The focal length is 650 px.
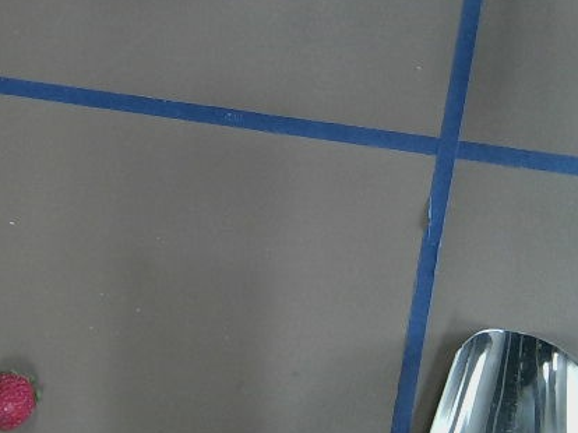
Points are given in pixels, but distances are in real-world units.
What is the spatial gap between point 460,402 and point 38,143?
27.9 centimetres

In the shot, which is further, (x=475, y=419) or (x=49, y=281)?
(x=49, y=281)

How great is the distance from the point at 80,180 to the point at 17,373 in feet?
0.39

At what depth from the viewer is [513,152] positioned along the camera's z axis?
36.3 centimetres

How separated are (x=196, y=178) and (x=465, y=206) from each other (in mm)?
151

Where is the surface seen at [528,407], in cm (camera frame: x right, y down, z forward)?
(12.5, 10.0, 34.4)

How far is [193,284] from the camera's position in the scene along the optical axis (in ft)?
1.20

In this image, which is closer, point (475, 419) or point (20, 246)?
point (475, 419)

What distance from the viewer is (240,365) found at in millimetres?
363

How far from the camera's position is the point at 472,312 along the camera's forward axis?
1.182 ft

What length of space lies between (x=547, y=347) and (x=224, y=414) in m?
0.18

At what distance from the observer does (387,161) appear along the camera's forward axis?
36.5 centimetres

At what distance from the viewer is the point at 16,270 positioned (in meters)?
0.37

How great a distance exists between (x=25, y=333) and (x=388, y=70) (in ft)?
0.84

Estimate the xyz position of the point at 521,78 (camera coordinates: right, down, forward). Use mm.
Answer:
(126, -75, 364)

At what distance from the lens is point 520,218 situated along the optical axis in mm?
361

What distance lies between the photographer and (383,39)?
1.207 ft

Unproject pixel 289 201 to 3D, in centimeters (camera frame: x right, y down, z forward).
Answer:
(0.0, -0.8, 36.6)

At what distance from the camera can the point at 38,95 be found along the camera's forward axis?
1.225 ft

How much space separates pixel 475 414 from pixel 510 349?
39 millimetres

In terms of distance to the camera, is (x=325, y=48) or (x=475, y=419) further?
(x=325, y=48)
